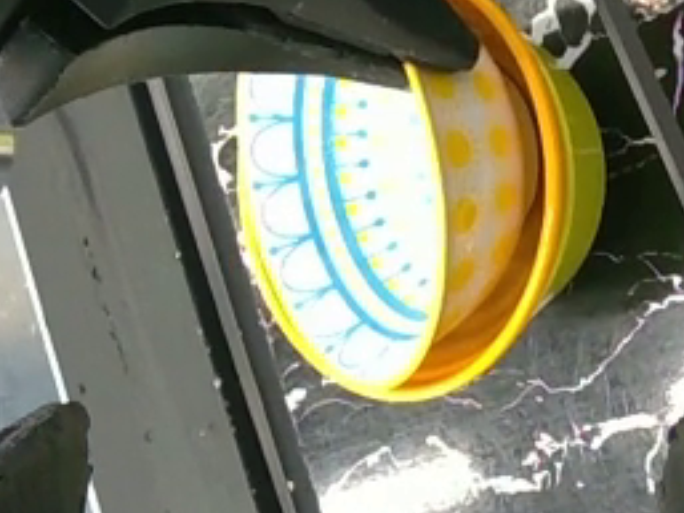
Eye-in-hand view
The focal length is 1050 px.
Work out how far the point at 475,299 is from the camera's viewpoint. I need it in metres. 0.266 metres
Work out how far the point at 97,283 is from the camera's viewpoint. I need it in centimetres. 52.4 centimetres
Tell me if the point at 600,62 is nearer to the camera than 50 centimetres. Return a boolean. true
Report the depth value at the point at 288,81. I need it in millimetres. 322 millimetres
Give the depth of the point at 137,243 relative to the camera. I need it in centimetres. 50.0 centimetres
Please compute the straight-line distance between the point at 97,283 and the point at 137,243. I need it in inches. 1.6 inches
